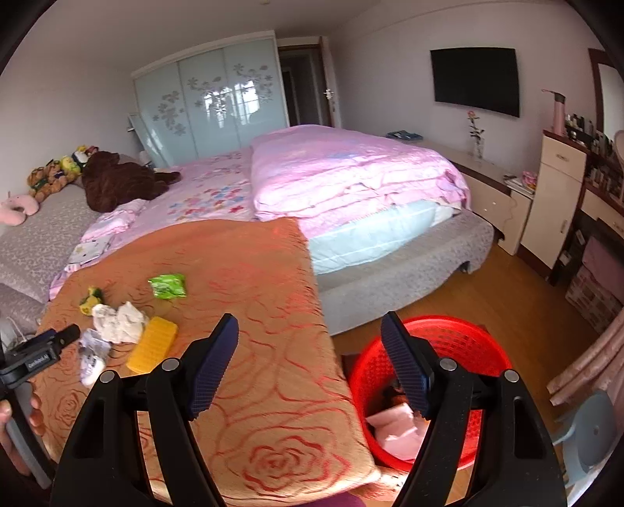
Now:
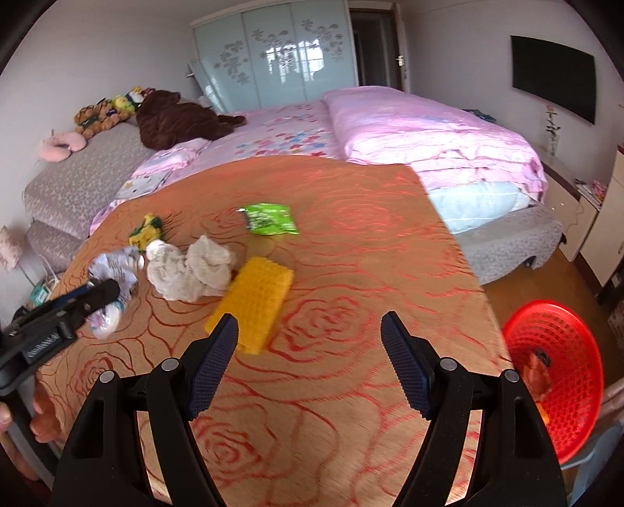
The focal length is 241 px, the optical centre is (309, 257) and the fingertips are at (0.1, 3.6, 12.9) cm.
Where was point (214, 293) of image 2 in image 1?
[132, 341]
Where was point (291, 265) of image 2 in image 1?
[178, 320]
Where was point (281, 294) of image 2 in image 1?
[168, 342]
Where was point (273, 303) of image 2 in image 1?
[163, 348]
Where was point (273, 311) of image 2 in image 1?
[162, 353]
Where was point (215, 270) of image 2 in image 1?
[133, 325]
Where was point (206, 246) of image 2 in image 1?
[129, 308]
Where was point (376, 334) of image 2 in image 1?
[225, 364]
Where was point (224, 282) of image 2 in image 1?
[138, 334]
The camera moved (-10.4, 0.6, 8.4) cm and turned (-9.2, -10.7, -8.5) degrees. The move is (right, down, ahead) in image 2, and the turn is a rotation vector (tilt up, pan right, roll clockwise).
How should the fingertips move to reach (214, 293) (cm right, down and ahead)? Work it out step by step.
In image 1: (132, 341)
Lens distortion: too large to triangulate
Estimated depth ≈ 19.6 cm
Right of the camera ≈ -8.2 cm
Down from the camera ≈ 3.2 cm
Offset = (right, down, depth) - fingertips = (-8.2, 3.2, 19.6) - (0.1, 3.6, 12.9) = (-8.3, -0.4, 6.7) cm
If I closed now, would that point be between the fingertips? no
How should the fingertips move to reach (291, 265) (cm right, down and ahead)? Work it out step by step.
In image 1: (178, 320)
Lens distortion: too large to triangulate
Estimated depth ≈ 22.2 cm
Right of the camera = (x - centre x) * depth / focal length = (291 - 309) * 22.2 / 241 = -1.7 cm
Down from the camera = (y - centre y) * depth / focal length = (265 - 257) * 22.2 / 241 = 0.7 cm
Offset = (right, down, depth) - fingertips = (-1.7, 0.7, 22.2) - (0.1, 3.6, 12.9) = (-1.8, -2.9, 9.3) cm
If I closed now, would that point be between the fingertips? no
